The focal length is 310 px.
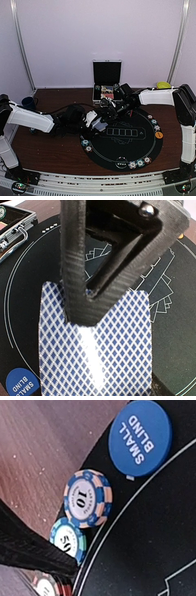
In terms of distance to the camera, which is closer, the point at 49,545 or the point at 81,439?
the point at 49,545

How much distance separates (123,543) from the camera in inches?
7.82

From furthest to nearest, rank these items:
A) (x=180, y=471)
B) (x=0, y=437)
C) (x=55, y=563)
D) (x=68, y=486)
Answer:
(x=0, y=437) → (x=68, y=486) → (x=180, y=471) → (x=55, y=563)

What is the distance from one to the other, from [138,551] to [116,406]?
0.326 feet

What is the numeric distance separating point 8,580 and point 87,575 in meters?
0.116

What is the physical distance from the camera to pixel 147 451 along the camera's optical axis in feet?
0.601

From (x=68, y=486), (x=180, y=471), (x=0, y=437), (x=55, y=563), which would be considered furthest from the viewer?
(x=0, y=437)

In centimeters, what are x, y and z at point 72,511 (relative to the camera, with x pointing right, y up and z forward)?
(-1.8, -0.9, 22.1)

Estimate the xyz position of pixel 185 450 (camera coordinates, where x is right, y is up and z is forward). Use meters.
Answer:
(0.049, 0.026, 0.168)

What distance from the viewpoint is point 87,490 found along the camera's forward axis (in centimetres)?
21.1

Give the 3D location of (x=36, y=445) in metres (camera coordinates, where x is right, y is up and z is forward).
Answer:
(-0.058, 0.049, 0.284)

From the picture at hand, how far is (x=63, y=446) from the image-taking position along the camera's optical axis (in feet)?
0.831

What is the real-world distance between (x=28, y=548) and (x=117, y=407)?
0.410 feet

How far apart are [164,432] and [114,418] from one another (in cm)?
4.2

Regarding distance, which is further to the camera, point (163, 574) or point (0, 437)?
point (0, 437)

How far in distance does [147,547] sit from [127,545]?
16 millimetres

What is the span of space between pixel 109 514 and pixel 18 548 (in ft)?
0.309

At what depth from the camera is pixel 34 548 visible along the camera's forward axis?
0.131 meters

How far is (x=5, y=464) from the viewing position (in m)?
0.329

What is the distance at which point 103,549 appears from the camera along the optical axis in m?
0.212

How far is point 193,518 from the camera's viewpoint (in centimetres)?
16.3

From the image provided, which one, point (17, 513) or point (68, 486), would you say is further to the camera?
point (17, 513)

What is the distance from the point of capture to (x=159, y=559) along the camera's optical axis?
178 millimetres
